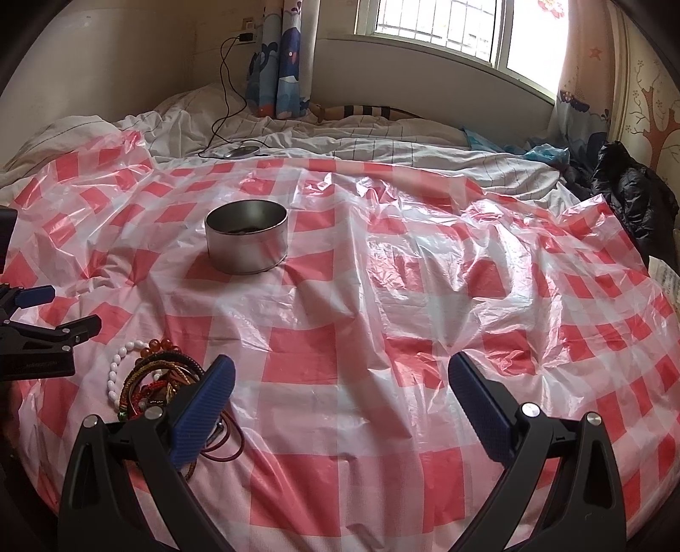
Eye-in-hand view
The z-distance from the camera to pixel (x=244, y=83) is 80.2 centimetres.
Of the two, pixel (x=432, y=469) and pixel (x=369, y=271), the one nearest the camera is pixel (x=432, y=469).
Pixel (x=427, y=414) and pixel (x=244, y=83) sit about 123.4 centimetres from each other.
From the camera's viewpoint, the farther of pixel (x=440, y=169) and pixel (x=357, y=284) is pixel (x=440, y=169).
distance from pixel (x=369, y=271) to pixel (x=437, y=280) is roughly 8.0 centimetres
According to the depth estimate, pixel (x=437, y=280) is 28.1 centimetres from the camera.
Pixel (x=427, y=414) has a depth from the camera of 16.6 centimetres.
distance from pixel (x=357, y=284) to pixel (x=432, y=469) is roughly 16.4 centimetres
